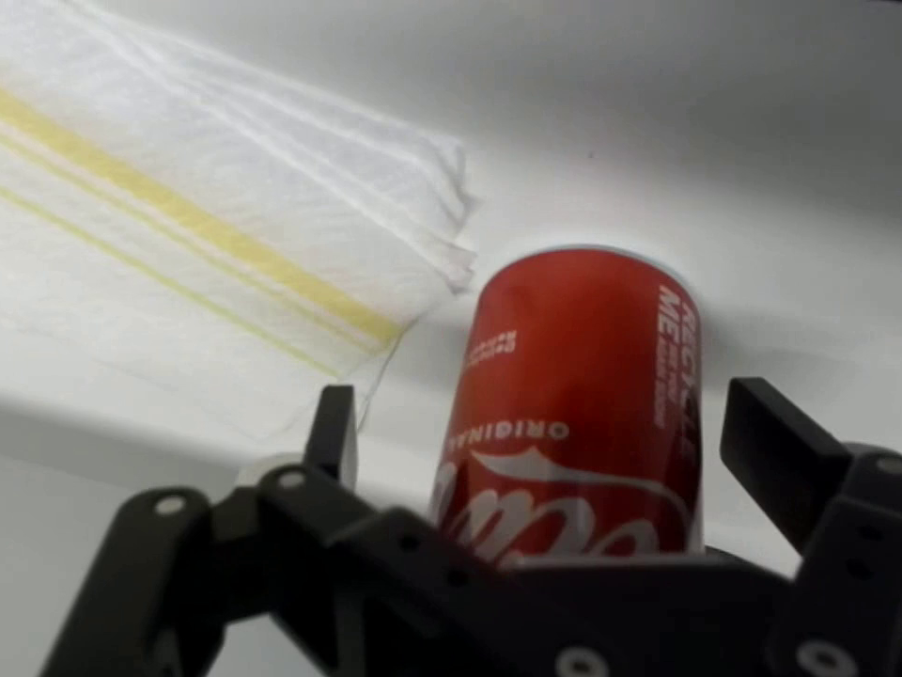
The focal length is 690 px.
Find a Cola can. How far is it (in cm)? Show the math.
Pixel: (577, 366)
Edge pixels: (453, 407), (700, 405)
Span in pixels = sqrt((700 - 453)^2 + (407 - 405)^2) = 247 px
Actual span: about 5.4 cm
Depth = focal length * actual span / span in pixels = 690 * 5.4 / 247 = 15.1 cm
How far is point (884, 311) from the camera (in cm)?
15.8
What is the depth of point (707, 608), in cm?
8.5
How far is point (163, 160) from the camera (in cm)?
17.3
